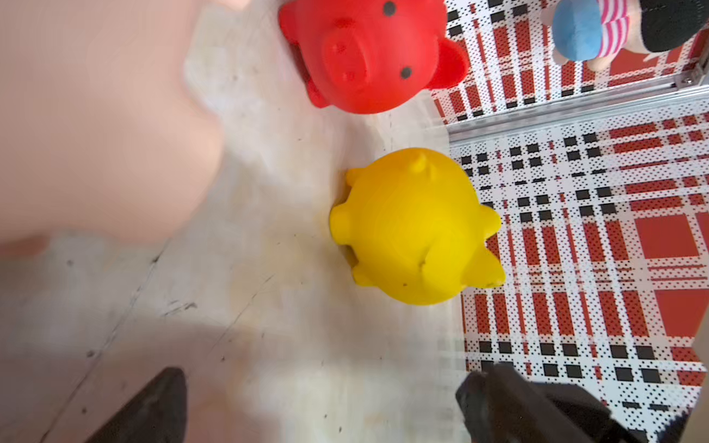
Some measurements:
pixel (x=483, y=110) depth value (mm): 815
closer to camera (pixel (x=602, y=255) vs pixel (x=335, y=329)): pixel (x=335, y=329)
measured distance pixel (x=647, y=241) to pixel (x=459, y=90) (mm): 416
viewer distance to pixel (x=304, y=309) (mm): 239
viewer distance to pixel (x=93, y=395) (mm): 122
